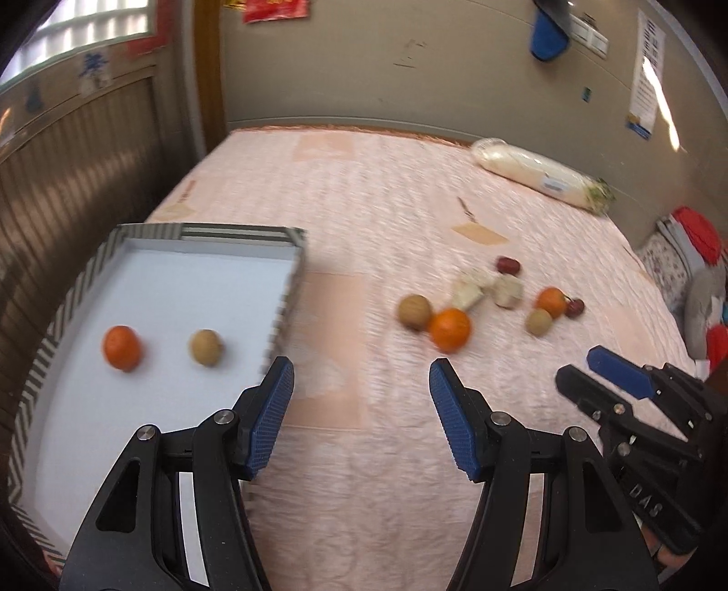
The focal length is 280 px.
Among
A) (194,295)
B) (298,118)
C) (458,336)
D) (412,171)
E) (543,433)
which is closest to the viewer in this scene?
(543,433)

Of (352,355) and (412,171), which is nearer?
(352,355)

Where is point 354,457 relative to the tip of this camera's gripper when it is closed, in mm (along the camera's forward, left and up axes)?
(20, 3, -62)

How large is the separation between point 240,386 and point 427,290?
6.72 inches

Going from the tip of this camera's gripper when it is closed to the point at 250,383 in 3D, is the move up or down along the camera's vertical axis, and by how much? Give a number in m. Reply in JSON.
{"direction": "down", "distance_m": 0.023}

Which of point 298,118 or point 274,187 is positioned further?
point 298,118

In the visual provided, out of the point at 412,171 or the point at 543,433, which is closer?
the point at 543,433

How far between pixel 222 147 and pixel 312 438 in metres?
0.52

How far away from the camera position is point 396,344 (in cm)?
20.5

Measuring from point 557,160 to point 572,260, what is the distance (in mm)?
615

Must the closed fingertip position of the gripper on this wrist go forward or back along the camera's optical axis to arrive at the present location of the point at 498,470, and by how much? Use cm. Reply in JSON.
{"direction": "back", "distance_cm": 7.7}

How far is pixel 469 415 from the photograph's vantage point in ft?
0.25

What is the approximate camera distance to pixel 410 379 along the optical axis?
0.19 metres

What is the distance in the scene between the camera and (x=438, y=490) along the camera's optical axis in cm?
13.9

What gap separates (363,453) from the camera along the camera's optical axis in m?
0.15

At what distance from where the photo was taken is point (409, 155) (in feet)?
1.46

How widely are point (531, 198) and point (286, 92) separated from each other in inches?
24.36

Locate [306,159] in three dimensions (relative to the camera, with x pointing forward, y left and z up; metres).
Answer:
(0.399, 0.084, 0.218)

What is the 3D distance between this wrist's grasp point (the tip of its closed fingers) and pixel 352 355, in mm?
66

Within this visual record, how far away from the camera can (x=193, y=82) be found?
417mm

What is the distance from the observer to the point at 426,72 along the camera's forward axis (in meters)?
0.51

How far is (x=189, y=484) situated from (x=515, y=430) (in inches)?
7.04

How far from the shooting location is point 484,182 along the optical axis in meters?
0.41

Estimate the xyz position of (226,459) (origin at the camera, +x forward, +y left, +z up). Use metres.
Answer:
(0.058, 0.034, -0.042)

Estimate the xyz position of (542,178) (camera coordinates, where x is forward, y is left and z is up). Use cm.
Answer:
(39.4, -32.9, 21.3)

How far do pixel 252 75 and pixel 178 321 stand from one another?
2.219 feet

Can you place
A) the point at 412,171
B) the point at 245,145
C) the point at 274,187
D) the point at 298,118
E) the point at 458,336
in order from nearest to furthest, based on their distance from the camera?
the point at 458,336 → the point at 274,187 → the point at 412,171 → the point at 245,145 → the point at 298,118
